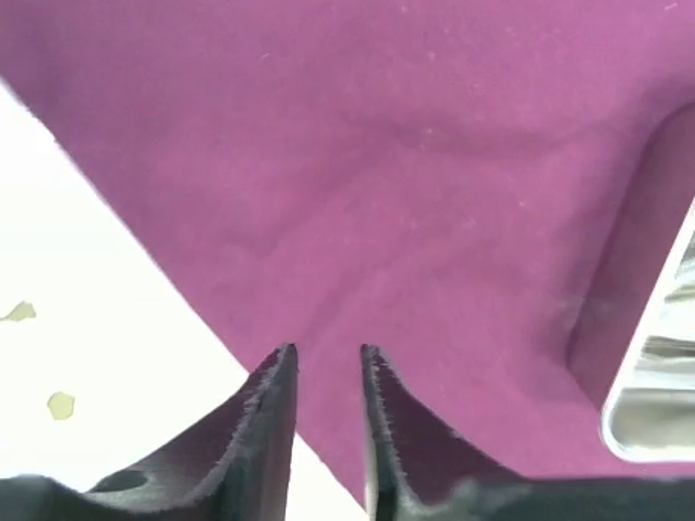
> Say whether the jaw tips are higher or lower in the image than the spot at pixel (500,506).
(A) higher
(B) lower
A
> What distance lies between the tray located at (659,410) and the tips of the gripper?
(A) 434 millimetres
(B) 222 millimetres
B
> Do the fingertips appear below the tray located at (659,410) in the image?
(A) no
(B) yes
A
